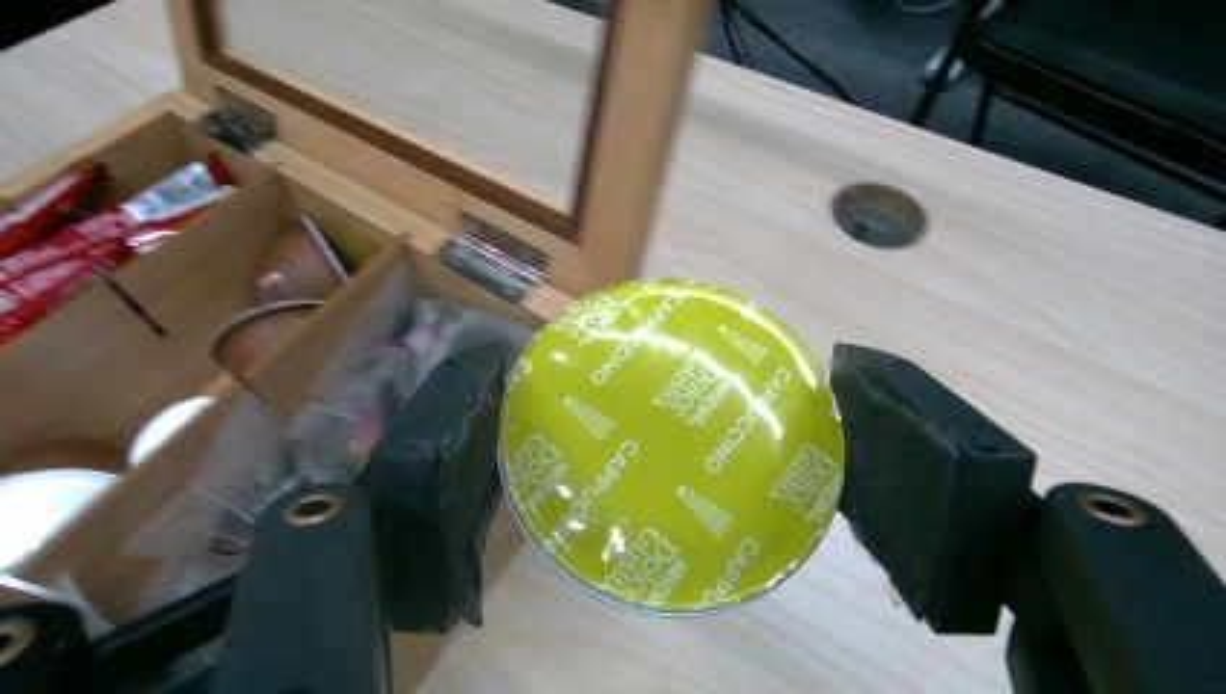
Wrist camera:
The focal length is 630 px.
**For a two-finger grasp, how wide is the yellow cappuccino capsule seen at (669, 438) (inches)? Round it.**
Maybe 2 in.

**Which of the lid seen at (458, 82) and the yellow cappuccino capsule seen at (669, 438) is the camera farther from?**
The lid, I'd say.

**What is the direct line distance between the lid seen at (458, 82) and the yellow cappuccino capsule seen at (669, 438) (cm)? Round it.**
They're about 38 cm apart.

